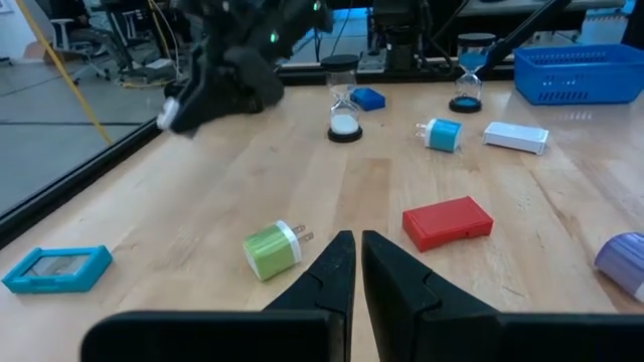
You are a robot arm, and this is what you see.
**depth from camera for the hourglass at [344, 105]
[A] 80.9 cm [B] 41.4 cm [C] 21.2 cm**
B

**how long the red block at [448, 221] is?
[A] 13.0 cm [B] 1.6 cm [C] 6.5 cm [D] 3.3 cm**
C

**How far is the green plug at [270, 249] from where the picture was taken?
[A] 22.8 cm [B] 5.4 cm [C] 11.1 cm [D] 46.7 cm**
A

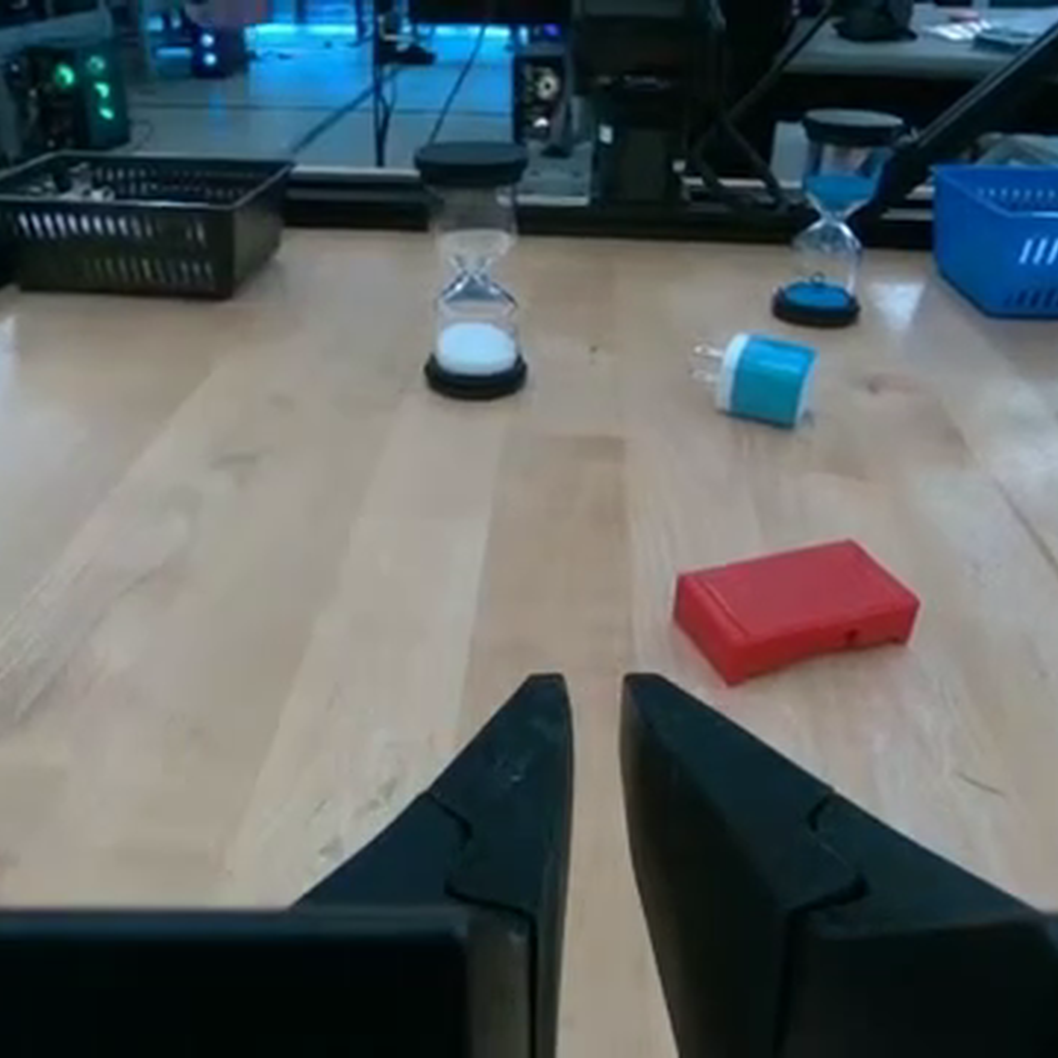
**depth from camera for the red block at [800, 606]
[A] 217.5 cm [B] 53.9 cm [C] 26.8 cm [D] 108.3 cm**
C

